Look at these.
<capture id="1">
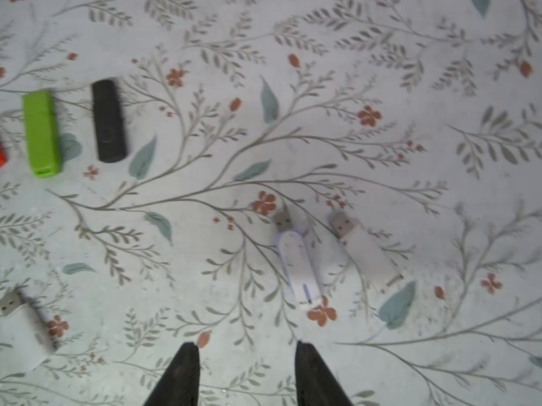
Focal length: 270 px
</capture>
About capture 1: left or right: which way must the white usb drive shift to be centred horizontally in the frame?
right
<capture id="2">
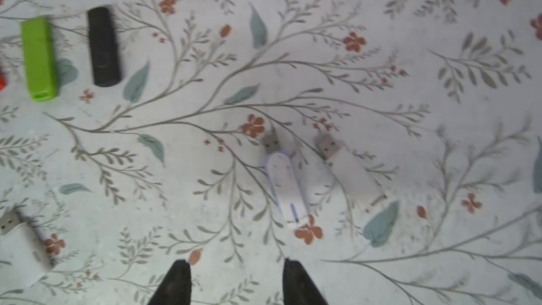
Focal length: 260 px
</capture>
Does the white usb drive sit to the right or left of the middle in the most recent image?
left
